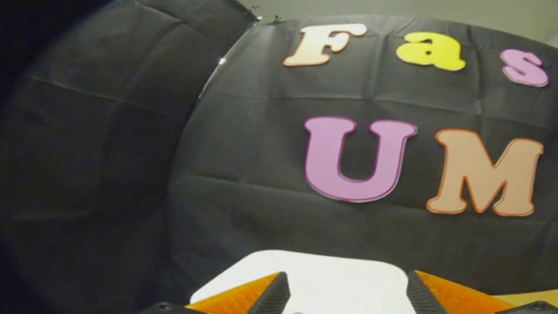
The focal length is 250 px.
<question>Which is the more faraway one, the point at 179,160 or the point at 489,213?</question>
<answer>the point at 179,160</answer>
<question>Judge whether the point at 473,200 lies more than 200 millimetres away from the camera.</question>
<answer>yes</answer>
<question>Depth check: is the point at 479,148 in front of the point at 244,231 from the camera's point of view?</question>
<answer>yes</answer>
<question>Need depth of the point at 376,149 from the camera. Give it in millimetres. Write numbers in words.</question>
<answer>six hundred twelve millimetres</answer>
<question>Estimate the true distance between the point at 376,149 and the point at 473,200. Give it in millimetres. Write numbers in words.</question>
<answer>three hundred eighteen millimetres</answer>
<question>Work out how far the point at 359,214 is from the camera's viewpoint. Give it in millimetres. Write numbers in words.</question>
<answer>six hundred twenty-one millimetres</answer>
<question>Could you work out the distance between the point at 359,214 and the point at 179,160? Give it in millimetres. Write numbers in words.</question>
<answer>seven hundred eighteen millimetres</answer>
